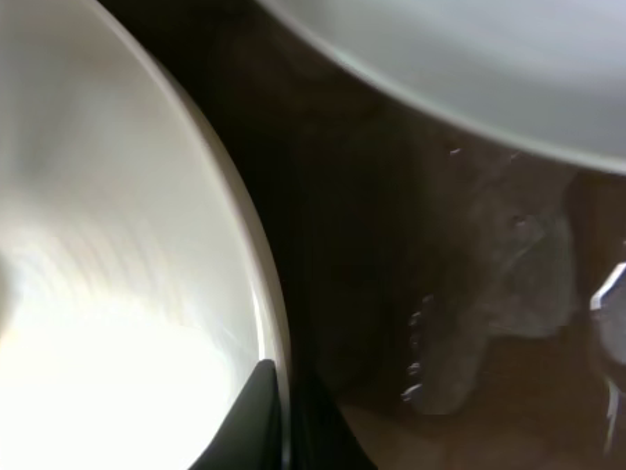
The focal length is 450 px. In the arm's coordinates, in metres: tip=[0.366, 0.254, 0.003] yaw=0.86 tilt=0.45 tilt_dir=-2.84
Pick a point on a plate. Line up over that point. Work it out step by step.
Plate: at (90, 218)
Where the gripper would land: (303, 358)
Offset right in the image ≈ -0.057 m
Offset up in the image ≈ 0.029 m
Image right, in the arm's axes = (cos(yaw), sin(yaw)) = (cos(0.86), sin(0.86)) = (0.652, 0.758)
Image up, in the arm's axes = (-sin(yaw), cos(yaw)) = (-0.758, 0.652)
Move = offset right × image right + offset up × image up = -0.057 × (0.652, 0.758) + 0.029 × (-0.758, 0.652) = (-0.059, -0.024) m
New position = tip + move = (0.366, 0.254) + (-0.059, -0.024) = (0.307, 0.230) m
Length of the move = √((-0.059)² + (-0.024)²) = 0.064 m
Lined up before moving (within 0.02 m)? 0.064 ≥ 0.02, so no
